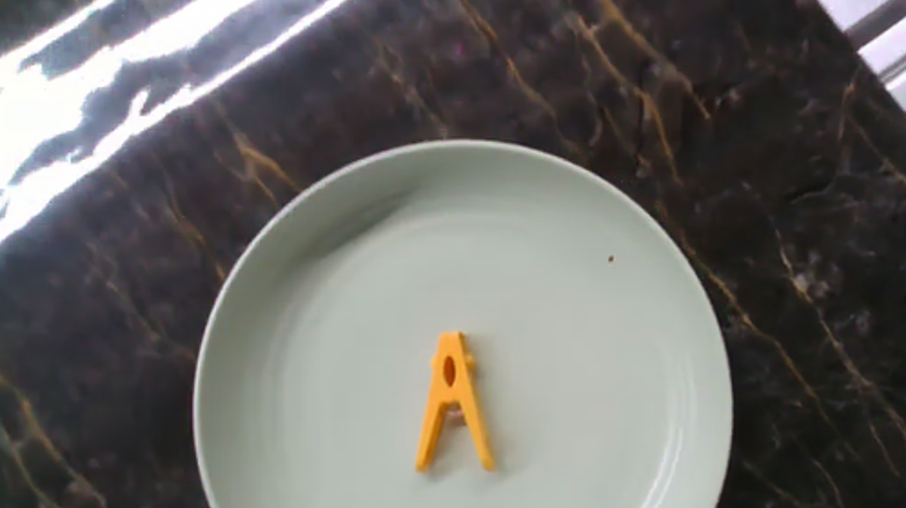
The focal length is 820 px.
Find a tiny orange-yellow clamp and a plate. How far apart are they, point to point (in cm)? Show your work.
Tiny orange-yellow clamp: pixel (451, 392), depth ~ 31.5 cm
Plate: pixel (471, 238), depth ~ 32.6 cm
Difference across the image ~ 6.1 cm
Depth difference = 32.6 - 31.5 = 1.1 cm
Distance = sqrt(difference across the image**2 + depth difference**2) = sqrt(6.1**2 + 1.1**2) = 6.2 cm
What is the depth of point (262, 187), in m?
0.340
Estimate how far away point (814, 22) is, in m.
0.322
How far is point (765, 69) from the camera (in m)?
0.323
